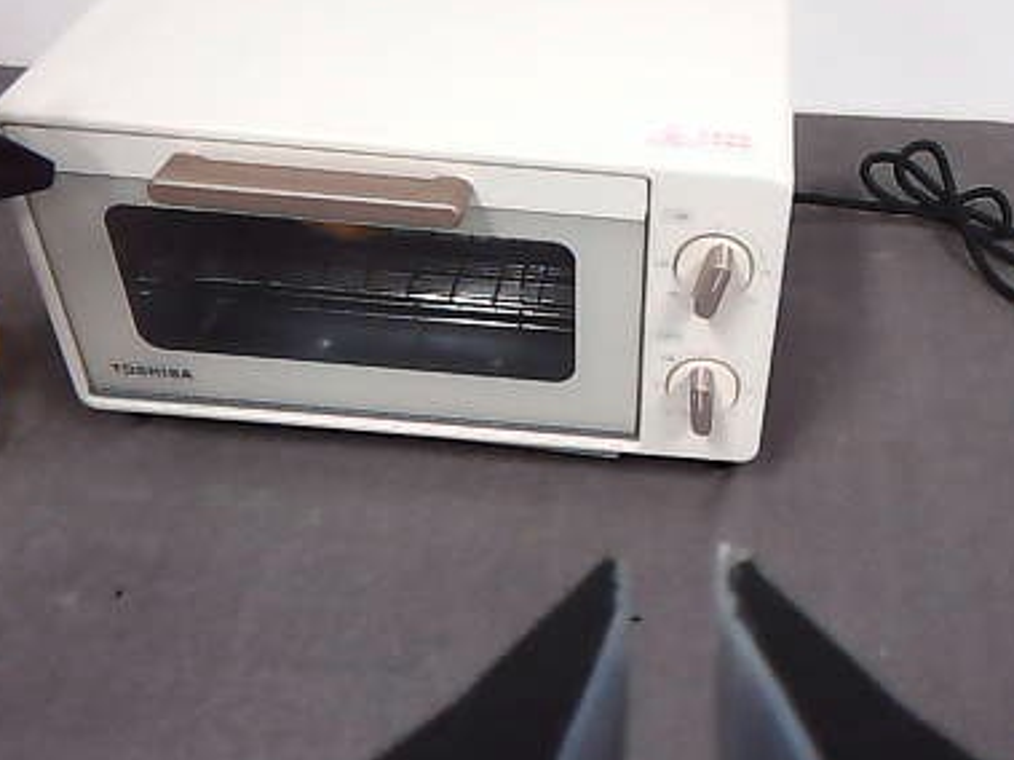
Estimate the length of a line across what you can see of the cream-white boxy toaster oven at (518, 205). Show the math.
Real size: about 33.2 cm
Edges: (58, 165), (788, 230)
Apparent size = sqrt((788 - 58)^2 + (230 - 165)^2) = 733 px
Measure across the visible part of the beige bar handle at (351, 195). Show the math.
Real size: about 13.6 cm
Edges: (154, 178), (466, 206)
Apparent size = sqrt((466 - 154)^2 + (206 - 178)^2) = 313 px
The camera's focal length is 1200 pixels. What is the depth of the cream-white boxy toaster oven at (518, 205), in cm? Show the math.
Depth = focal length * real size / apparent size = 1200 * 33.2 / 733 = 54.4 cm
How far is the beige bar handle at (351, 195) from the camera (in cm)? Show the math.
Depth = focal length * real size / apparent size = 1200 * 13.6 / 313 = 52.1 cm
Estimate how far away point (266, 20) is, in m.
0.617
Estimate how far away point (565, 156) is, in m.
0.538
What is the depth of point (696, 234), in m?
0.556
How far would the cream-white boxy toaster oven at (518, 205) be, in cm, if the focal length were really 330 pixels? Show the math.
Depth = focal length * real size / apparent size = 330 * 33.2 / 733 = 14.9 cm
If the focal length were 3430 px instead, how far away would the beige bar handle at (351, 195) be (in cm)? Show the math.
Depth = focal length * real size / apparent size = 3430 * 13.6 / 313 = 149.0 cm
